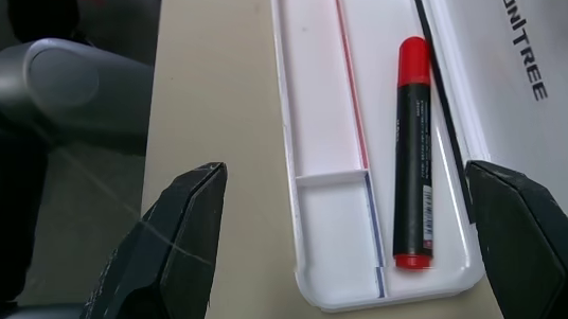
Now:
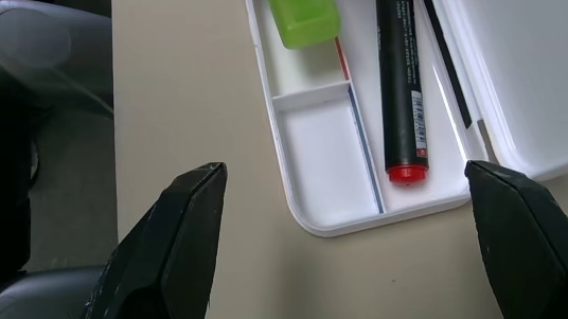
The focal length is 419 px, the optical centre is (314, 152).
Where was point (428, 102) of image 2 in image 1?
[438, 199]
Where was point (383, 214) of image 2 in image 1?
[383, 298]
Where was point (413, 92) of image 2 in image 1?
[425, 187]
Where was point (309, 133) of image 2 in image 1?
[326, 212]
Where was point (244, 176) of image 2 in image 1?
[260, 246]
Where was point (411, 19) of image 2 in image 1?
[428, 118]
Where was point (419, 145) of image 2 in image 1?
[426, 237]
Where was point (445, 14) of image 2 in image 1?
[459, 118]
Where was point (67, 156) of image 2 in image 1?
[64, 175]
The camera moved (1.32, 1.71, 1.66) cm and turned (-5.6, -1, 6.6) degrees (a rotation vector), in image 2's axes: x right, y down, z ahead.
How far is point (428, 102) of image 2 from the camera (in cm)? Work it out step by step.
In image 1: (438, 199)
Lens distortion: small
Corrected for the turn = (438, 199) rotated by (5.6, 1, -6.6) degrees = (448, 143)
Shift in y = 143 - 102 = 41 px
Pixels from centre = 143 - 152 = -9 px
Depth = (focal length * move down - pixels from centre * move ahead) / shift = (419 * 1.71 - (-9) * 1.66) / 41 = (716.49 - (-14.94)) / 41 = 731.43 / 41 = 17.8 cm
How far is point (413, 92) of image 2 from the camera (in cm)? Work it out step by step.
In image 1: (425, 187)
Lens distortion: small
Corrected for the turn = (425, 187) rotated by (5.6, 1, -6.6) degrees = (434, 133)
Shift in y = 133 - 92 = 41 px
Pixels from centre = 133 - 152 = -19 px
Depth = (focal length * move down - pixels from centre * move ahead) / shift = (419 * 1.71 - (-19) * 1.66) / 41 = (716.49 - (-31.54)) / 41 = 748.03 / 41 = 18.2 cm
